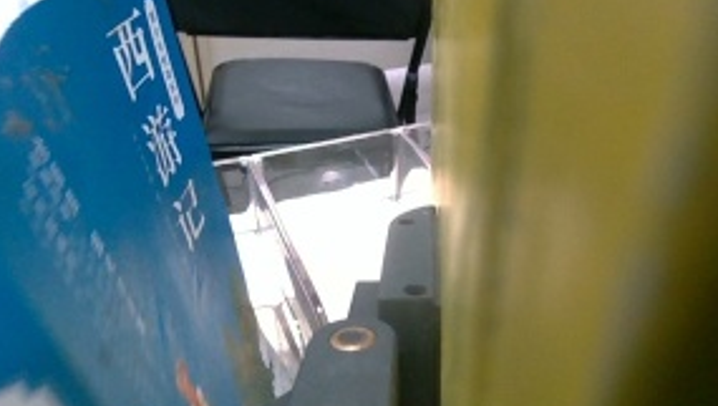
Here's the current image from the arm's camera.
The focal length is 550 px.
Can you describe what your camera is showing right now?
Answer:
A blue book with white Chinese characters is close on the left and a blurry yellow object fills the right, with dark gripper parts, a clear plastic divided item and a black chair between them.
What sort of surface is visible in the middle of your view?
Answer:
There is a bright white surface, like a tabletop, in the middle of the view.
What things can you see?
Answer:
A blue book, a blurry yellow object, a clear plastic divided item, a black chair and dark gripper parts.
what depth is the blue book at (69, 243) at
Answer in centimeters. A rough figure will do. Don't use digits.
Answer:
Twelve centimetres
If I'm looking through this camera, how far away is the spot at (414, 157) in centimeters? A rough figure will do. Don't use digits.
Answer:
Twenty-nine centimetres
